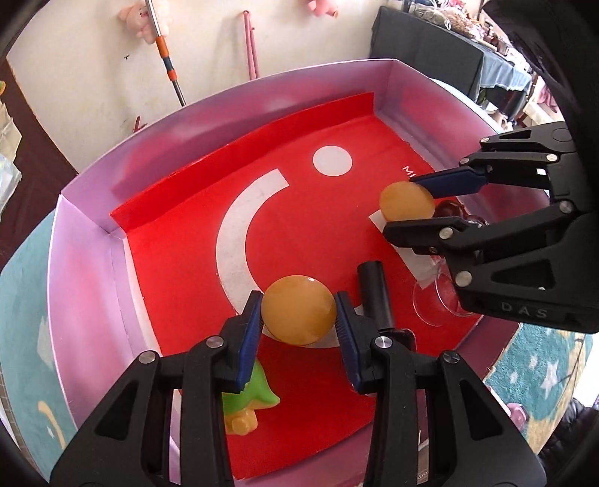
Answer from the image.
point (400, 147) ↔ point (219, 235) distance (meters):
0.17
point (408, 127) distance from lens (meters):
0.20
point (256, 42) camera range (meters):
0.76
